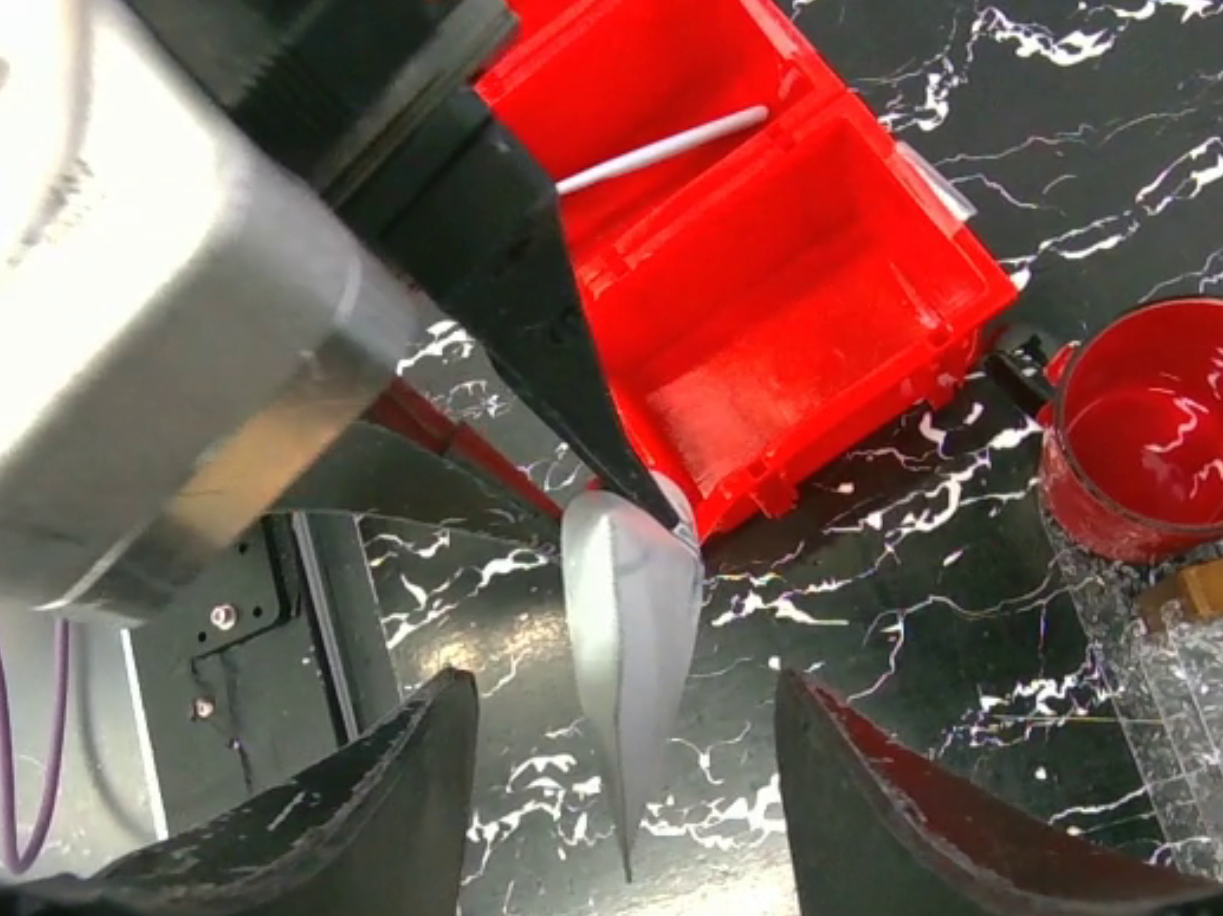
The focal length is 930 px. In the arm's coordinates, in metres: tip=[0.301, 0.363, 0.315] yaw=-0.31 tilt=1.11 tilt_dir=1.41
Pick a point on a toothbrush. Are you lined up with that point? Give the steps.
Toothbrush: pixel (668, 145)
Where the gripper would land if lowered straight down: (635, 698)
Error right in the picture ~ -0.059 m, after correcting for the viewing angle (in raw pixels, the point is right of the landing spot)
Error up in the picture ~ 0.306 m
Picture right, in the arm's axes = (cos(yaw), sin(yaw)) = (cos(-0.31), sin(-0.31)) = (0.952, -0.305)
Picture up, in the arm's axes = (-sin(yaw), cos(yaw)) = (0.305, 0.952)
Move = error right * picture right + error up * picture up = -0.059 * (0.952, -0.305) + 0.306 * (0.305, 0.952) = (0.037, 0.309) m
Target = tip + move = (0.301, 0.363) + (0.037, 0.309) = (0.338, 0.672) m
Length of the move = sqrt(0.037**2 + 0.309**2) = 0.311 m
Lined up (within 0.02 m)? 0.311 >= 0.02, so no
